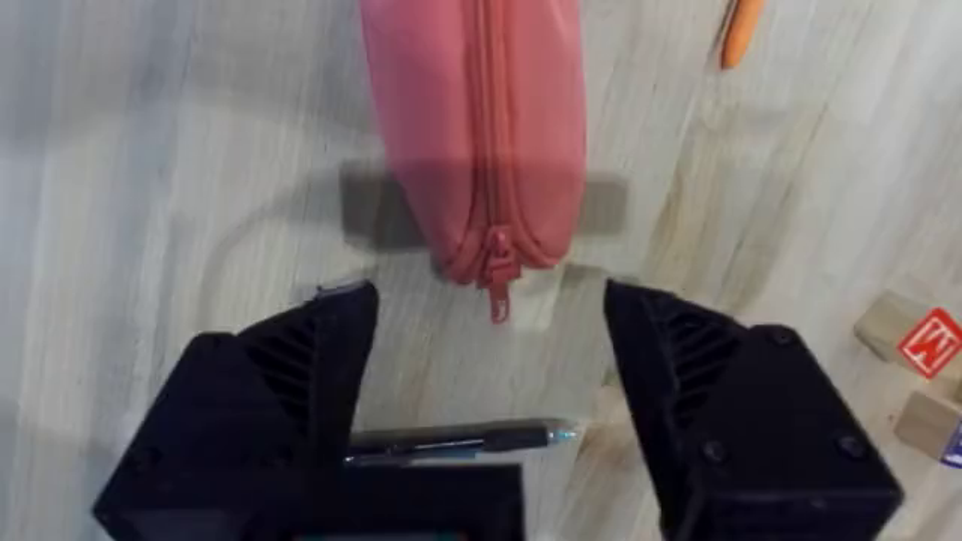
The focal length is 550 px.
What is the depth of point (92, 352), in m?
0.266
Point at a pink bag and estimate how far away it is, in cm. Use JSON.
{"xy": [472, 59], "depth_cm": 17.1}
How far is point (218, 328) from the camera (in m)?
0.270
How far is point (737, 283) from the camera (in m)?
0.291
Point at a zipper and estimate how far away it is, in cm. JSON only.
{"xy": [492, 142], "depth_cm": 18.0}
